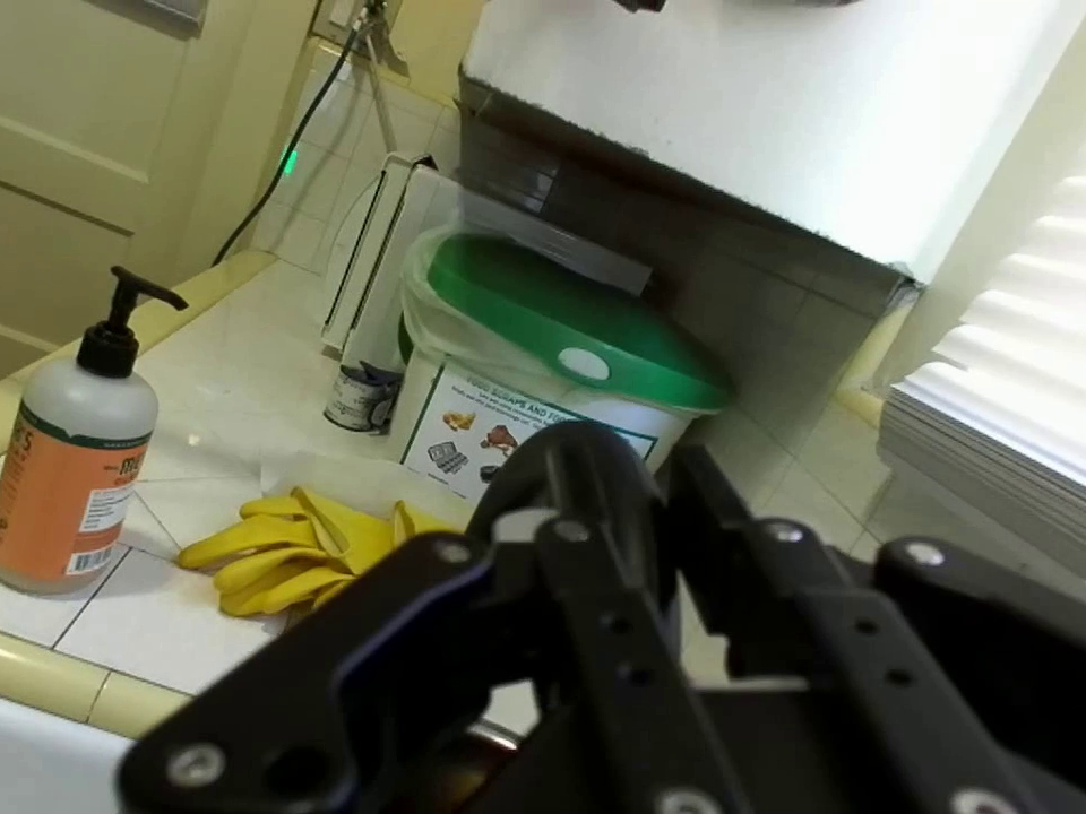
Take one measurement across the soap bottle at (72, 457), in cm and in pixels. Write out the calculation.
Physical size ≈ 18.0 cm
Opposite edges: (29, 593), (132, 274)
Apparent size = √((132 - 29)² + (593 - 274)²) = 335 px
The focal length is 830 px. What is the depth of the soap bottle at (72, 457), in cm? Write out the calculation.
Depth = focal length × physical size / apparent size = 830 × 18.0 / 335 = 44.6 cm
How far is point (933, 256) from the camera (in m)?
0.52
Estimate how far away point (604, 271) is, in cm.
91.4
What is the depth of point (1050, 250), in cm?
40.5
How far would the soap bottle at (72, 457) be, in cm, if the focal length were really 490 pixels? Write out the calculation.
Depth = focal length × physical size / apparent size = 490 × 18.0 / 335 = 26.3 cm
